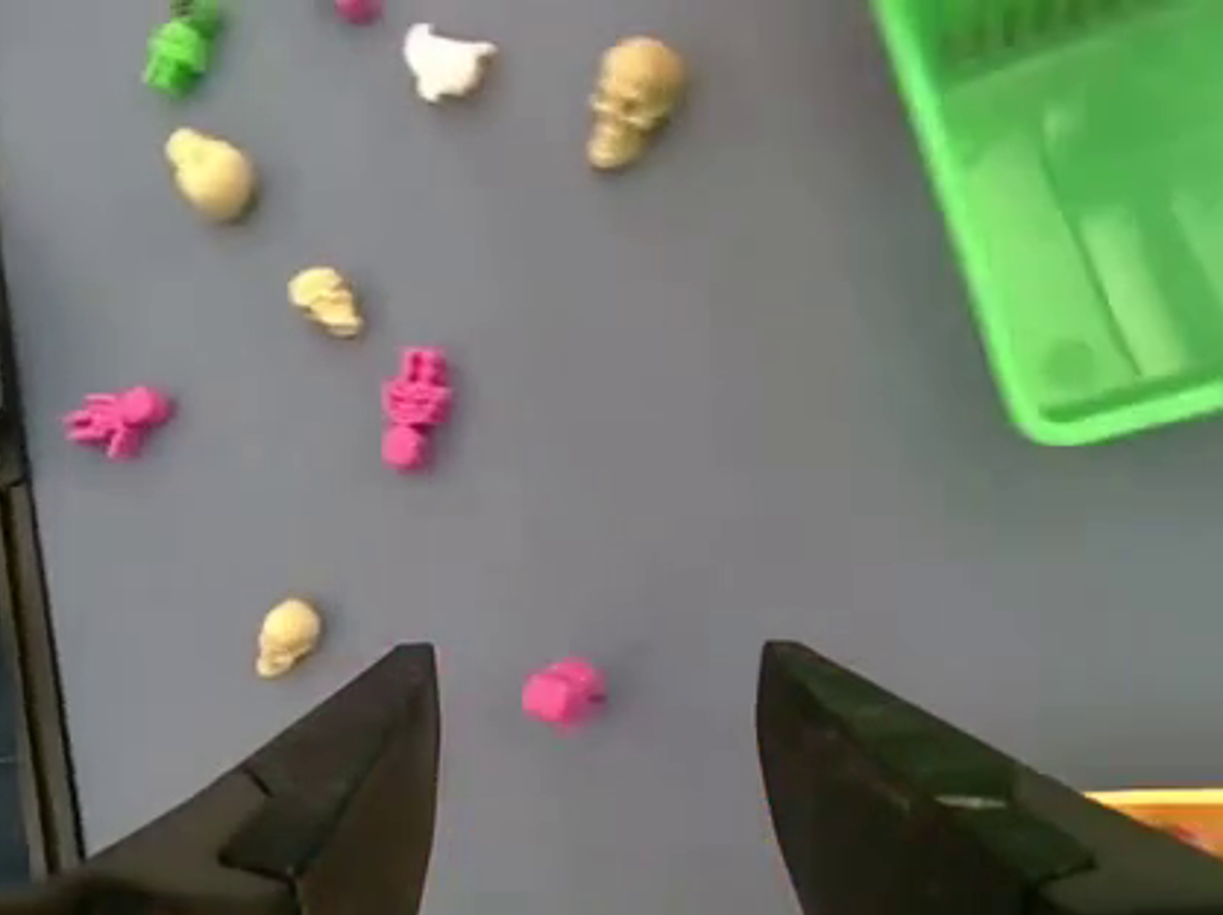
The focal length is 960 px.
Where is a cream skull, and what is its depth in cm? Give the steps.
Pixel: (643, 68)
Opposite edges: (592, 94), (666, 115)
Size in the image = sqrt((666 - 592)^2 + (115 - 94)^2) = 77 px
Actual size: about 2.0 cm
Depth = focal length * actual size / size in the image = 960 * 2.0 / 77 = 24.9 cm
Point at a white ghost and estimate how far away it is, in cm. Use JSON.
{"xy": [447, 60], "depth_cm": 27.5}
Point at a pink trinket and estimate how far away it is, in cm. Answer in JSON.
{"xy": [564, 690], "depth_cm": 22.4}
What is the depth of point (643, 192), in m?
0.262
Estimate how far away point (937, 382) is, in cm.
23.2
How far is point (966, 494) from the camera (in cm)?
22.8
